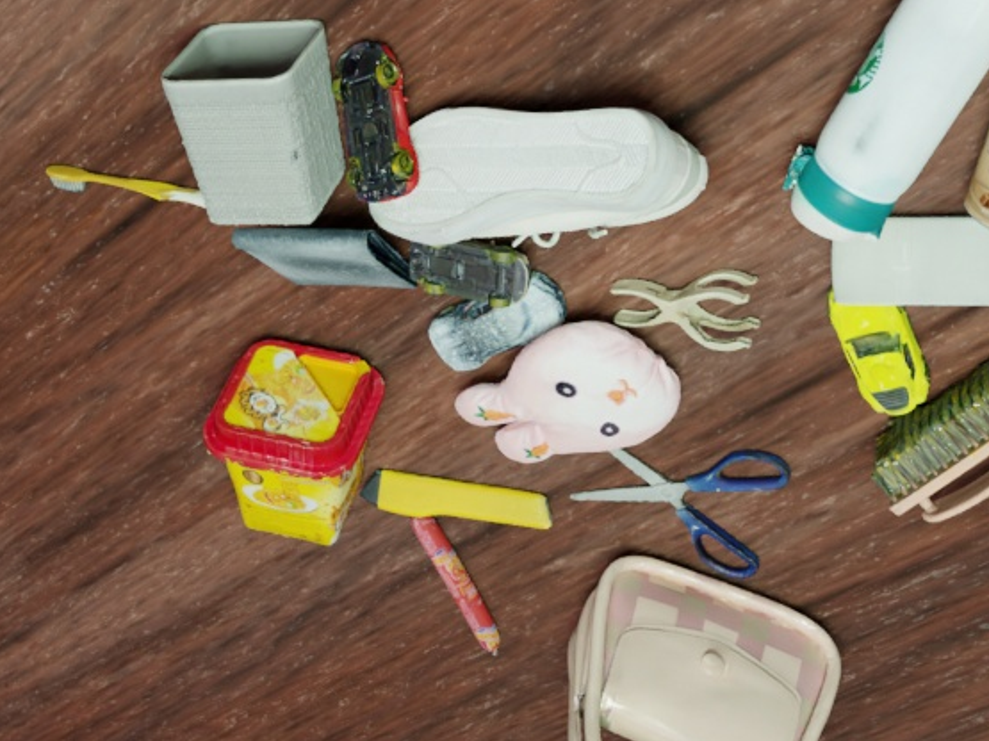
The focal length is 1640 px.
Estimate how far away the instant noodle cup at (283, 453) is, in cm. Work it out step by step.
Edges: (312, 344), (262, 531)
Actual size ≈ 14.5 cm
Size in pixels = √((312 − 262)² + (531 − 344)²) = 194 px
Distance from the camera = focal length × actual size ÷ size in pixels = 1640 × 14.5 ÷ 194 = 122.6 cm
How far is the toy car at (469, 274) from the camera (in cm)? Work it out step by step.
Edges: (407, 258), (530, 281)
Actual size ≈ 8.6 cm
Size in pixels = √((530 − 407)² + (281 − 258)²) = 125 px
Distance from the camera = focal length × actual size ÷ size in pixels = 1640 × 8.6 ÷ 125 = 112.8 cm
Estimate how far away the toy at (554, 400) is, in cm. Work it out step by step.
Edges: (455, 399), (681, 399)
Actual size ≈ 16.1 cm
Size in pixels = 681 − 455 = 226 px
Distance from the camera = focal length × actual size ÷ size in pixels = 1640 × 16.1 ÷ 226 = 116.8 cm
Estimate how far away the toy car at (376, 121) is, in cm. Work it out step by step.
Edges: (366, 39), (386, 200)
Actual size ≈ 10.8 cm
Size in pixels = √((386 − 366)² + (200 − 39)²) = 162 px
Distance from the camera = focal length × actual size ÷ size in pixels = 1640 × 10.8 ÷ 162 = 109.3 cm
